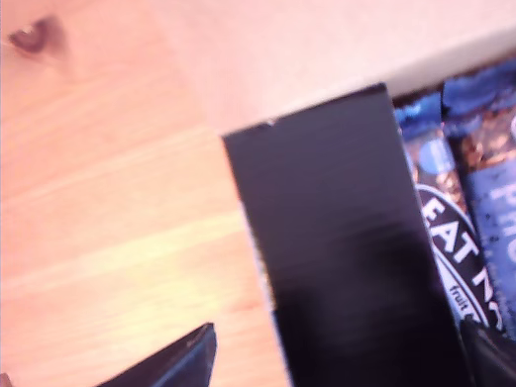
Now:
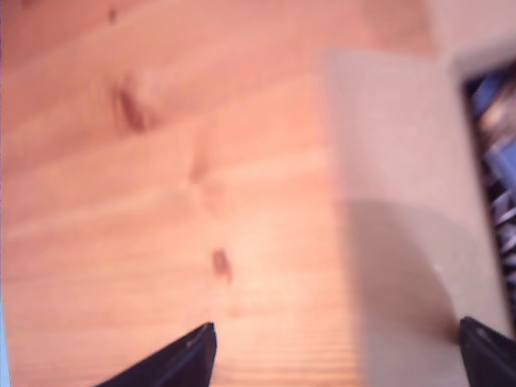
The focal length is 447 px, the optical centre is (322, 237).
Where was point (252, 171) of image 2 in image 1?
[36, 284]
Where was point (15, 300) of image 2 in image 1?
out of view
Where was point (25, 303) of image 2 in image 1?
out of view
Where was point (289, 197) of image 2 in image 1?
[77, 309]
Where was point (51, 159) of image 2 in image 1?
out of view
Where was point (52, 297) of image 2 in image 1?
out of view
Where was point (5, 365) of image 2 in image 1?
out of view
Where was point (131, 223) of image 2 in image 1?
out of view
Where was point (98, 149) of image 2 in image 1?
out of view
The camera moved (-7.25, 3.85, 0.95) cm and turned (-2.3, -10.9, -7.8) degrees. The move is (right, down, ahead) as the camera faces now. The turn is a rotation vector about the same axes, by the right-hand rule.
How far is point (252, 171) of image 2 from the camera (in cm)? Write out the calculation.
Match in image 1: (36, 284)
Lens distortion: small
With the camera's turn undone = (36, 284) rotated by (2.3, 10.9, 7.8) degrees = (142, 232)
Parallax in x = 142 - 252 = -110 px
Pixels from centre = 142 - 322 = -180 px
Depth = (focal length * move right - pixels from centre * move ahead) / parallax = (447 * (-7.25) - (-180) * 0.95) / (-110) = (-3240.75 - (-171)) / (-110) = -3069.75 / (-110) = 27.9 cm
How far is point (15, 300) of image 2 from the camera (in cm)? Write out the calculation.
Match in image 1: out of view, so can't triangulate
Estimated depth ≈ 39.8 cm
